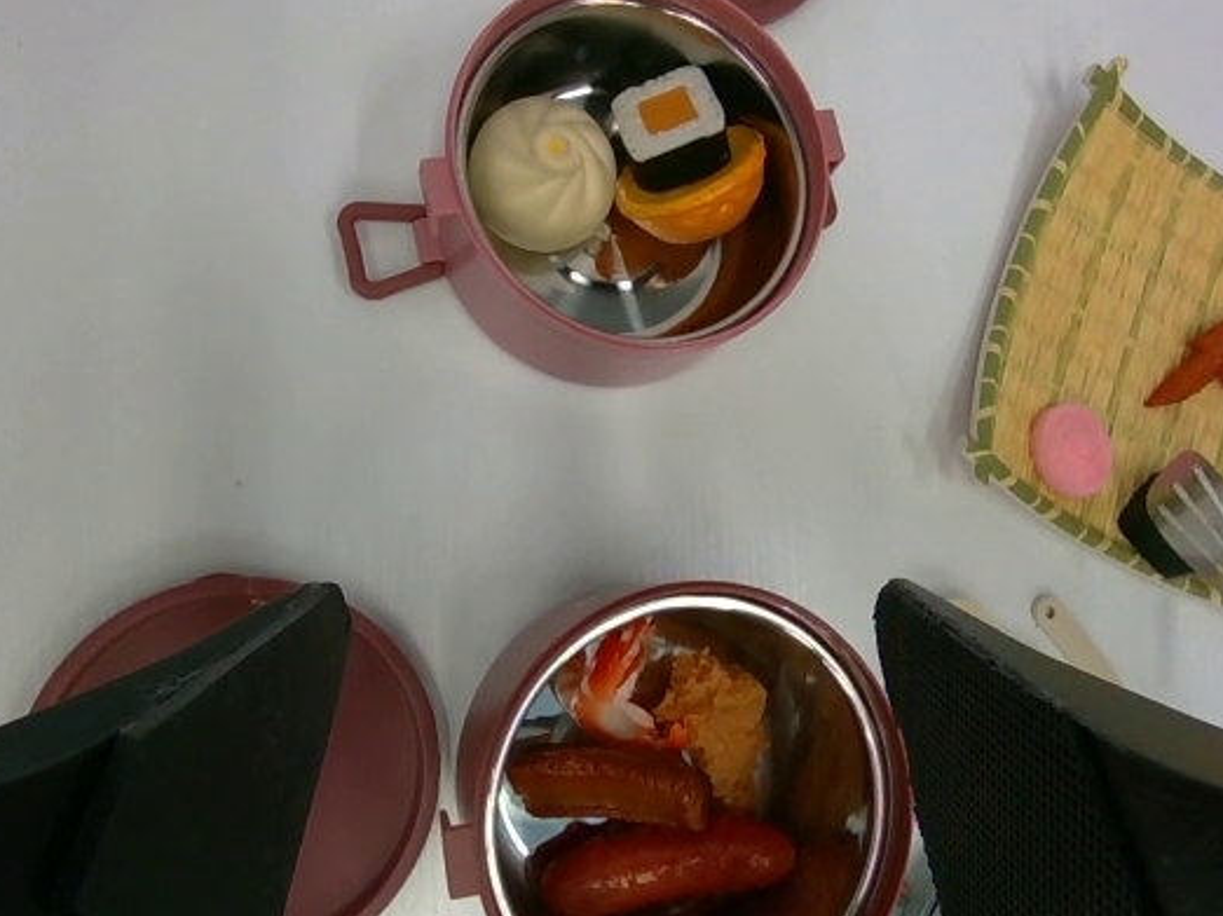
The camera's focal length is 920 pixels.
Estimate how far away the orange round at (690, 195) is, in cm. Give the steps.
Physical size ~ 5.3 cm
Edge pixels: (633, 220), (763, 165)
Size in pixels = sqrt((763 - 633)**2 + (220 - 165)**2) = 141 px
Depth = focal length * physical size / size in pixels = 920 * 5.3 / 141 = 34.6 cm
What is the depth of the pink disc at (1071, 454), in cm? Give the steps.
Physical size ~ 4.3 cm
Edge pixels: (1071, 404), (1071, 495)
Size in pixels = 495 - 404 = 91 px
Depth = focal length * physical size / size in pixels = 920 * 4.3 / 91 = 43.5 cm
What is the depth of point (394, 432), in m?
0.361
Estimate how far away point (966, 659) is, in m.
0.112
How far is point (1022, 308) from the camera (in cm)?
42.9
